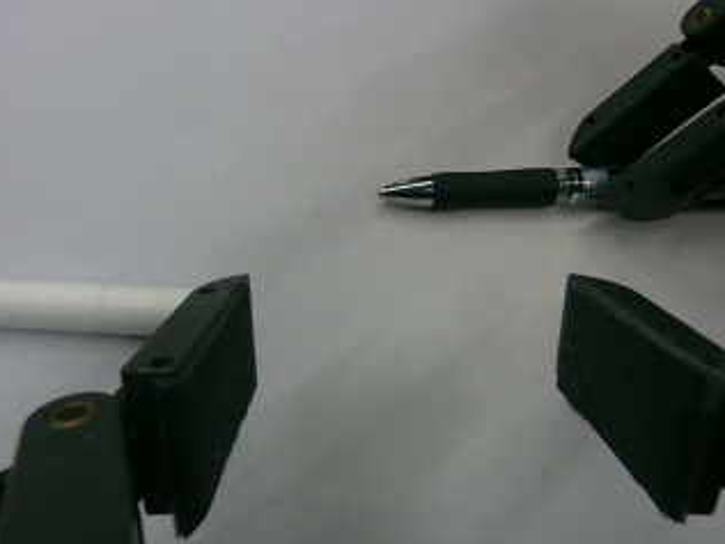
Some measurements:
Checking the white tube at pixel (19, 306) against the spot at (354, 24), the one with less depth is the white tube at pixel (19, 306).
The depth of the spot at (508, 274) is 147 mm.
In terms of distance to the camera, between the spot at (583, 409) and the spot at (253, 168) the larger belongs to the spot at (253, 168).
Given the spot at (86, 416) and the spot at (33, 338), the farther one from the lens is the spot at (33, 338).
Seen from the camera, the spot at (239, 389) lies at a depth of 88 mm.
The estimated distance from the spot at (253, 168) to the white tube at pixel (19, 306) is 78 mm.
